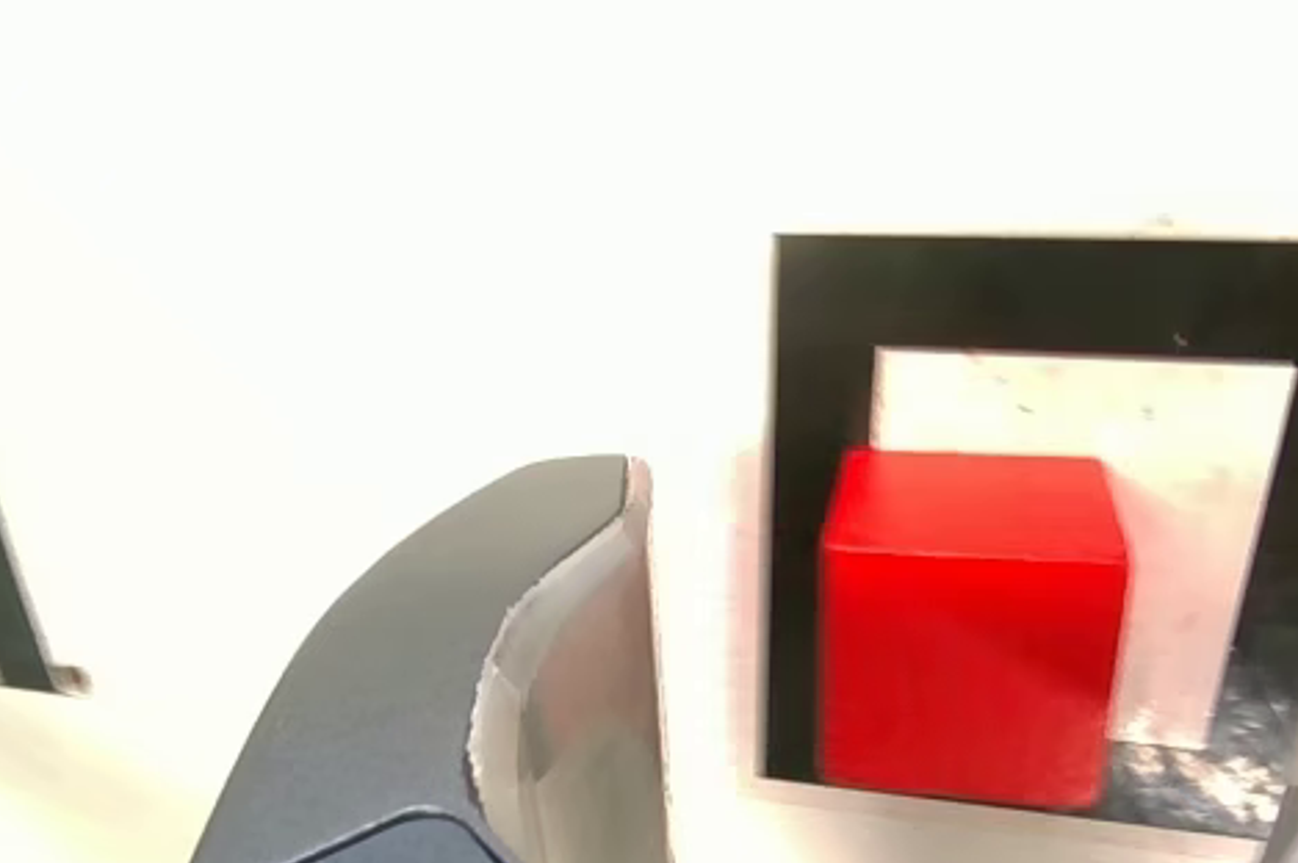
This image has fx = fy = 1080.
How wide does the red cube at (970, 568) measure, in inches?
1.6 inches.
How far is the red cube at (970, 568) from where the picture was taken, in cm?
14.6 centimetres.
